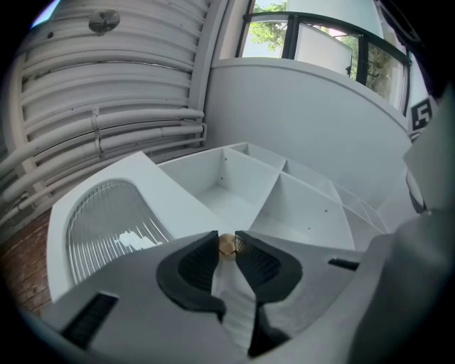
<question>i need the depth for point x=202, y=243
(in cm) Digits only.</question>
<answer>7.8</answer>
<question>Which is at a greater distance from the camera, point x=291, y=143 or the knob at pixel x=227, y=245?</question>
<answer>point x=291, y=143</answer>
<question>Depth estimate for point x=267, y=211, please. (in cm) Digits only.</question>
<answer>54.2</answer>
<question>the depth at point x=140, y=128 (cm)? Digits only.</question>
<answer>86.6</answer>
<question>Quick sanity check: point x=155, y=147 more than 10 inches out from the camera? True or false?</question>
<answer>true</answer>
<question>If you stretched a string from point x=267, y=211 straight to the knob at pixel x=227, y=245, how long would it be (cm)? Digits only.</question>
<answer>49.4</answer>
